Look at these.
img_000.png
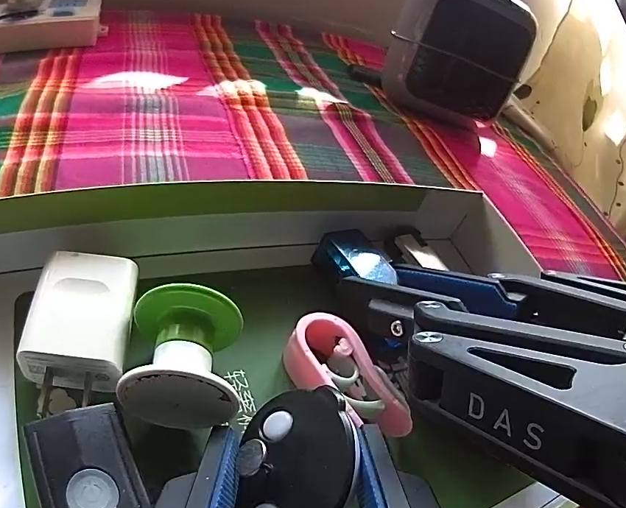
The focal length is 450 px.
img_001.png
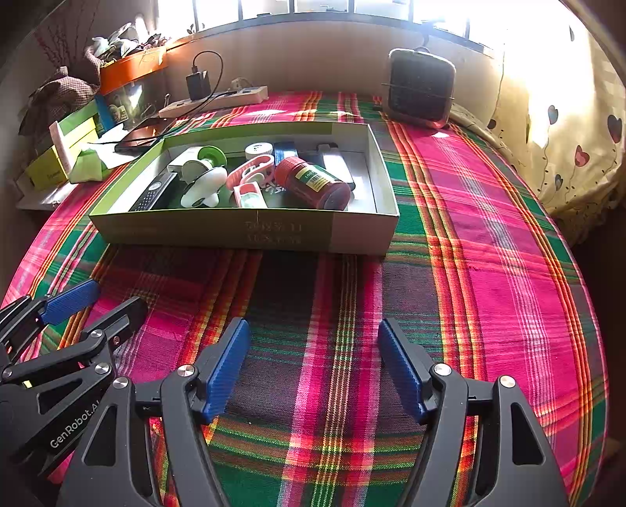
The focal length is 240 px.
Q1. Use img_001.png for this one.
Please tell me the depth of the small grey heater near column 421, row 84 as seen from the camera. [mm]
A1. 272 mm

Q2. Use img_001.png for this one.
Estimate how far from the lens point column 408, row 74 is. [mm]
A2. 269 mm

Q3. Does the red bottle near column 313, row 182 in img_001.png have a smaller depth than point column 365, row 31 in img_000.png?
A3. yes

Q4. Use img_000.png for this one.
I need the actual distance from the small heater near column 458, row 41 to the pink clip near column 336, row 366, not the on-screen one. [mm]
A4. 306 mm

